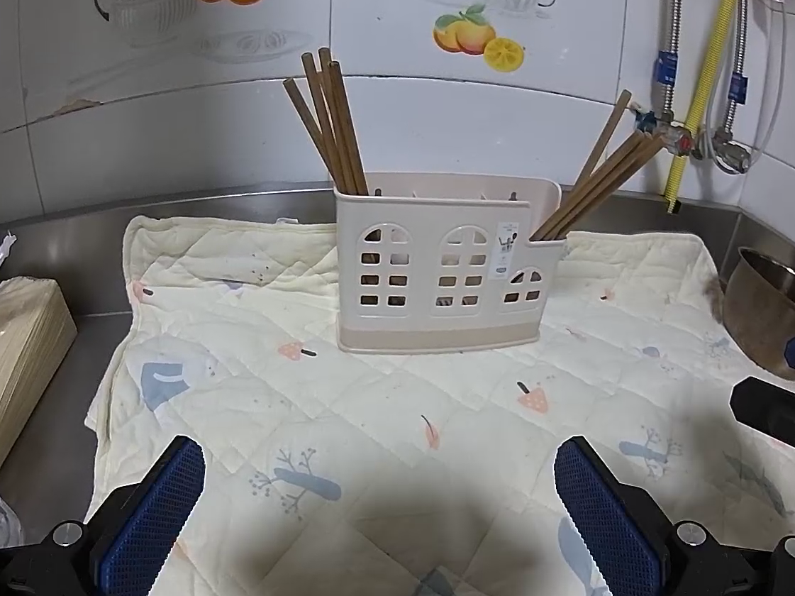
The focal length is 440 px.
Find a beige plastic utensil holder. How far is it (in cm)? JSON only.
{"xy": [440, 264], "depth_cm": 33.5}
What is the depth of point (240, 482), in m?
0.260
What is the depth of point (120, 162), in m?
0.368
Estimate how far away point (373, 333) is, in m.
0.370
